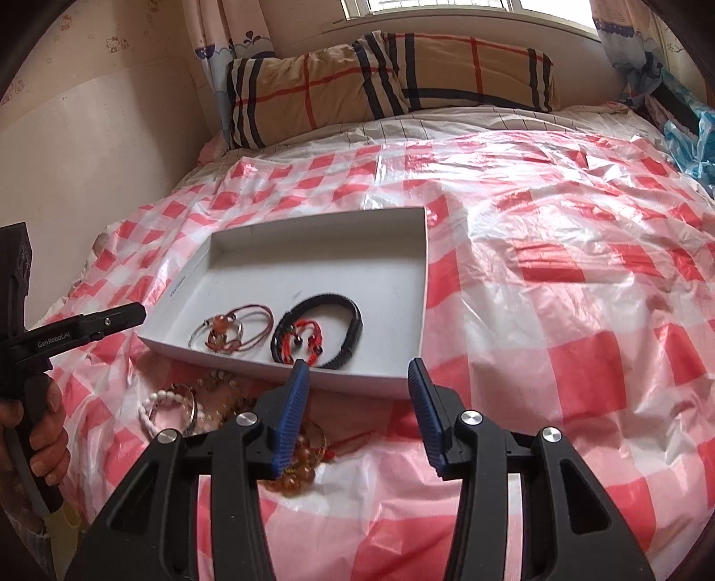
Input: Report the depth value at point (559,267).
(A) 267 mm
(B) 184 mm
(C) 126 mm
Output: (B)
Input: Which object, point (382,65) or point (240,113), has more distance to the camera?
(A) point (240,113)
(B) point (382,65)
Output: (A)
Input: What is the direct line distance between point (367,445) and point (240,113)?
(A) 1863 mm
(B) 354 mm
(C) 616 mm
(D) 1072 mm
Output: (D)
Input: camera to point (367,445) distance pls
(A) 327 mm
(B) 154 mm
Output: (B)
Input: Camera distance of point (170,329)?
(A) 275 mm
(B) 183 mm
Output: (A)
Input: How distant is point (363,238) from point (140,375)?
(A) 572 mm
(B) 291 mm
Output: (B)
